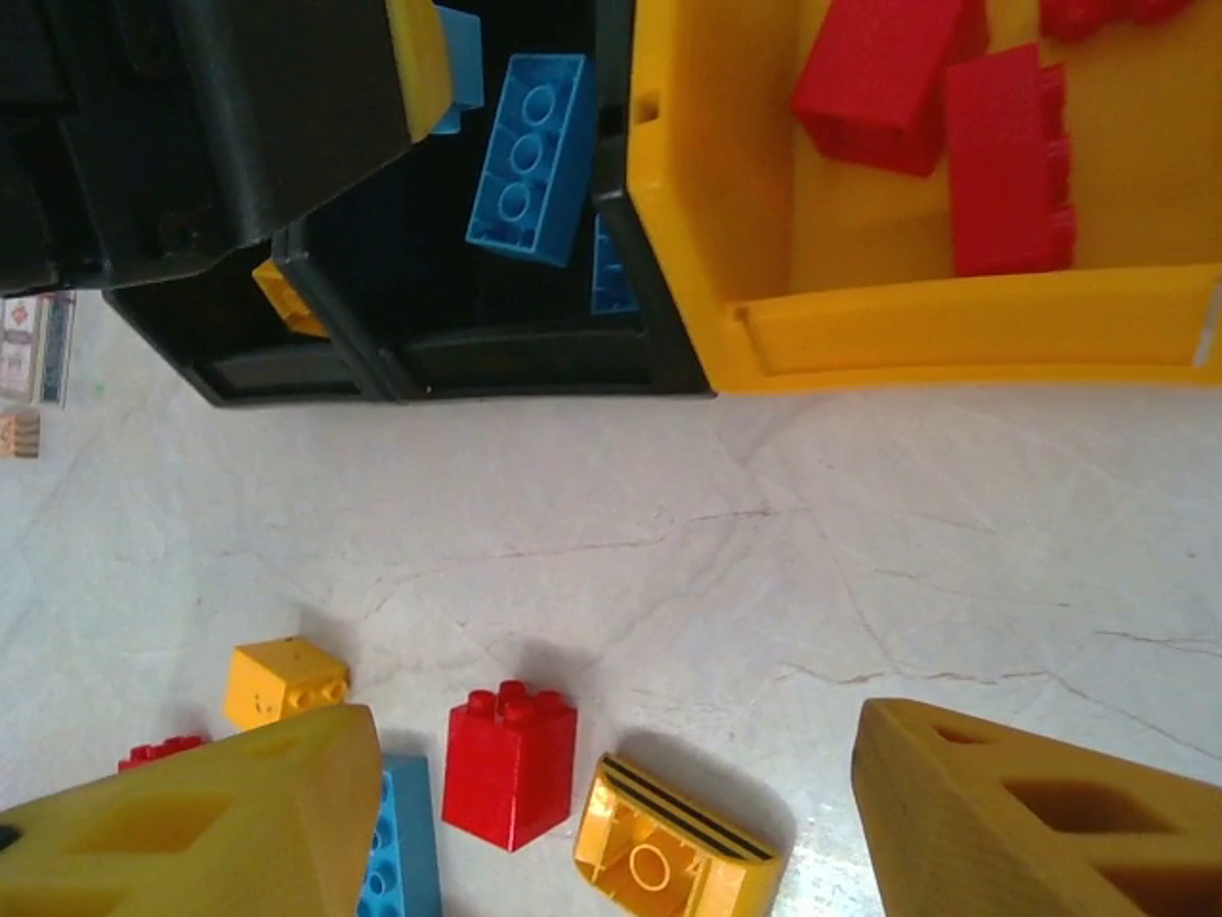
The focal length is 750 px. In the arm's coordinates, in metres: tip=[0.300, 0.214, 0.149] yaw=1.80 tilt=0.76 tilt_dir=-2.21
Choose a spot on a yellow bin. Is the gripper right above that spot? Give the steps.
Yellow bin: pixel (955, 316)
Spot straight below the gripper: (869, 624)
Error right in the image ≈ 0.031 m
Error up in the image ≈ 0.073 m
Image right, in the arm's axes = (cos(yaw), sin(yaw)) = (cos(1.80), sin(1.80)) = (-0.227, 0.974)
Image up, in the arm's axes = (-sin(yaw), cos(yaw)) = (-0.974, -0.227)
Move = error right * image right + error up * image up = 0.031 * (-0.227, 0.974) + 0.073 * (-0.974, -0.227) = (-0.078, 0.014) m
Goal = tip + move = (0.300, 0.214) + (-0.078, 0.014) = (0.222, 0.228) m
Distance to move = sqrt((-0.078)^2 + 0.014^2) = 0.079 m
Lined up (within 0.02 m)? 0.079 >= 0.02, so no
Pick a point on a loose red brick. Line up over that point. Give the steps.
Loose red brick: pixel (510, 763)
Spot straight below the gripper: (869, 624)
Error right in the image ≈ -0.104 m
Error up in the image ≈ -0.046 m
Image right, in the arm's axes = (cos(yaw), sin(yaw)) = (cos(1.80), sin(1.80)) = (-0.227, 0.974)
Image up, in the arm's axes = (-sin(yaw), cos(yaw)) = (-0.974, -0.227)
Move = error right * image right + error up * image up = -0.104 * (-0.227, 0.974) + (-0.046) * (-0.974, -0.227) = (0.068, -0.091) m
Goal = tip + move = (0.300, 0.214) + (0.068, -0.091) = (0.368, 0.123) m
Distance to move = sqrt(0.068^2 + (-0.091)^2) = 0.114 m
Lined up to begin with (within 0.02 m)? 0.114 >= 0.02, so no
